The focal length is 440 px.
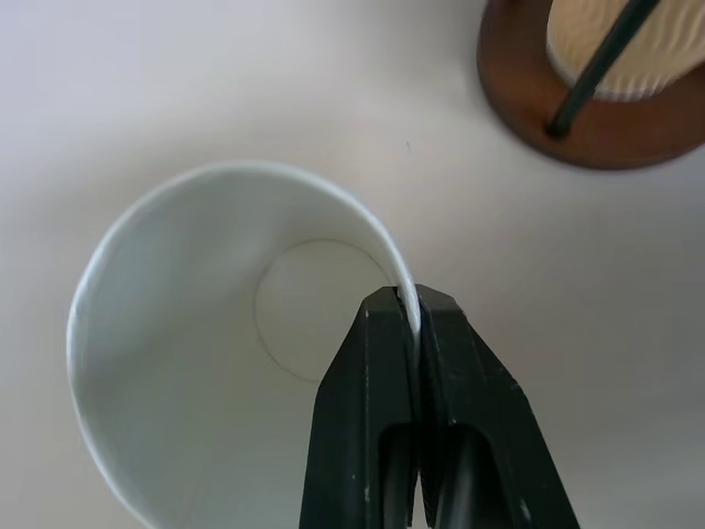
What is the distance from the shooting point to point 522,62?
18.2 cm

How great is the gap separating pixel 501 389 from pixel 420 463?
0.017 m

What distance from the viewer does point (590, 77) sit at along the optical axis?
0.444 ft

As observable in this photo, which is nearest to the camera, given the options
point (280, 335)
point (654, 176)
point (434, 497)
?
point (434, 497)

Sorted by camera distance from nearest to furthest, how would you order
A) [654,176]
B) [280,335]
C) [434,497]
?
[434,497]
[280,335]
[654,176]

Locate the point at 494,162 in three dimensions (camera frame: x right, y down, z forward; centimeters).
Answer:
(6.2, -4.6, 19.1)

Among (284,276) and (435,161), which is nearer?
(284,276)

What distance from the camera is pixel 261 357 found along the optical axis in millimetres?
143

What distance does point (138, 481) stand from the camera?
7.7 centimetres

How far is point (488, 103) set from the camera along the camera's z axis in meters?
0.193

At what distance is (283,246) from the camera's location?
14.3 cm

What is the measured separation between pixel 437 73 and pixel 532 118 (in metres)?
0.048

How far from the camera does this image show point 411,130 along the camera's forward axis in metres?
0.196

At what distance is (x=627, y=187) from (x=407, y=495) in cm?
17.7

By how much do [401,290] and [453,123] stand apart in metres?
0.140

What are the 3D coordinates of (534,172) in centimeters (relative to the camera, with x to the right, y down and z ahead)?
(7.9, -4.1, 18.8)

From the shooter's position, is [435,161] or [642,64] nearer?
[642,64]

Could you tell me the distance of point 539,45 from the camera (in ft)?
0.596

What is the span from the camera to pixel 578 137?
0.566ft

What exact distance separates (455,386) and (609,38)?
0.115 meters

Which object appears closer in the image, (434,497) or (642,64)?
(434,497)

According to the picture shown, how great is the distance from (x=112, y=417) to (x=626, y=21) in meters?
0.153

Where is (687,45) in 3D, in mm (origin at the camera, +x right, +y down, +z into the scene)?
(107, -70, 136)
